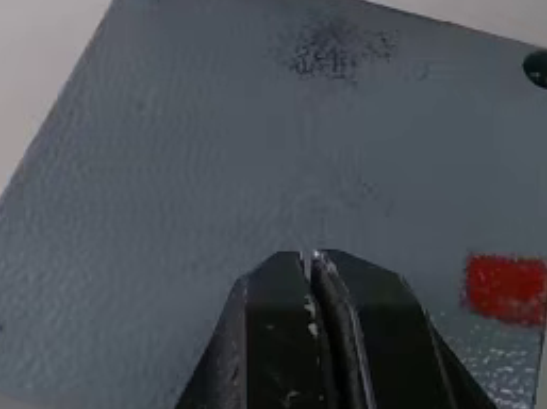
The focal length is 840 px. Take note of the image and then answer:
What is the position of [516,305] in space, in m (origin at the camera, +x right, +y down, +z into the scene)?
(0.031, 0.013, 0.108)

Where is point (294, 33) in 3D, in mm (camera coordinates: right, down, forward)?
(3, -26, 130)

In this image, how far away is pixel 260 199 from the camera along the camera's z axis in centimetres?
11.5

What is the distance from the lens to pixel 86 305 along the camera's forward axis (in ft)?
0.34

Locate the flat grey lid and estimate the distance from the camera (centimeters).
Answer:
[290, 141], 12.0 centimeters

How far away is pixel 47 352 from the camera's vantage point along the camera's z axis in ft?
0.33

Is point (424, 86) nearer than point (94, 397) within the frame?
No

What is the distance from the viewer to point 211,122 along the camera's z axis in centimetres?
12.0

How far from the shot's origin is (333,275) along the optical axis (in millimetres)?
93

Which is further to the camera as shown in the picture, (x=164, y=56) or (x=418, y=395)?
(x=164, y=56)

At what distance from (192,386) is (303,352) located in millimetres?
11

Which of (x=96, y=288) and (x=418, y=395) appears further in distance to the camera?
(x=96, y=288)

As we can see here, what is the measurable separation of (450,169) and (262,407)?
2.48 inches

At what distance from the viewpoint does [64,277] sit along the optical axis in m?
0.10

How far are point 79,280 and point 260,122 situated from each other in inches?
1.38

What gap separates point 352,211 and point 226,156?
0.062 feet

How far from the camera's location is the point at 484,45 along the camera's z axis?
13.2 centimetres

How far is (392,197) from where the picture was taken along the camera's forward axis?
0.12m
